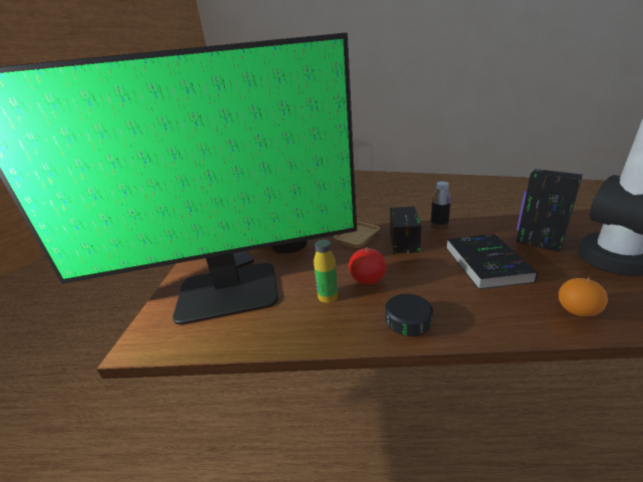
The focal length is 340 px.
Guess how far the monitor at (183, 161) is from the lens. (Unit: m) Return JSON. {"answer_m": 0.61}
Compute the norm of the vector from the bottle at (440, 207) to the monitor at (183, 161). (Unit: m) Return JSON. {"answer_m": 0.64}
Checking: how far is the spot at (196, 142) from my camera right now? (Unit: m) Return JSON. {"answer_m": 0.60}
Quick one: depth of the tray at (358, 237)? (Unit: m) Return JSON. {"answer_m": 0.93}
Is it the bottle at (440, 207) or the book at (490, 261) that's closer to the camera? Return JSON. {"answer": "book"}
how much further back is the spot at (357, 471) compared to the spot at (27, 209)
(Unit: m) Return JSON. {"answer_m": 0.65}
Depth of the spot at (147, 306) from the viewer? (Unit: m) Return JSON. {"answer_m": 0.75}
distance from the book at (490, 261) to the spot at (147, 306)? (Unit: m) Return JSON. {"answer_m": 0.76}
